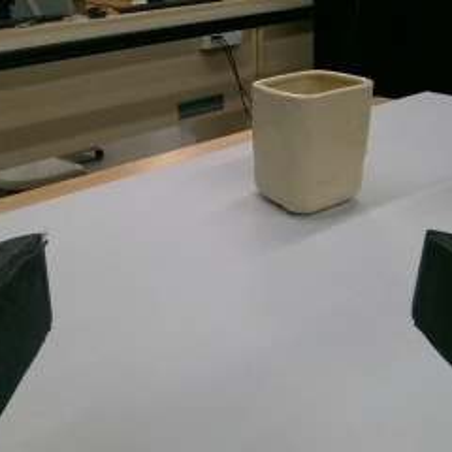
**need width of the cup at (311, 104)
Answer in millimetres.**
96 millimetres

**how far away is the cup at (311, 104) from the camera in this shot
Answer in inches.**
12 inches

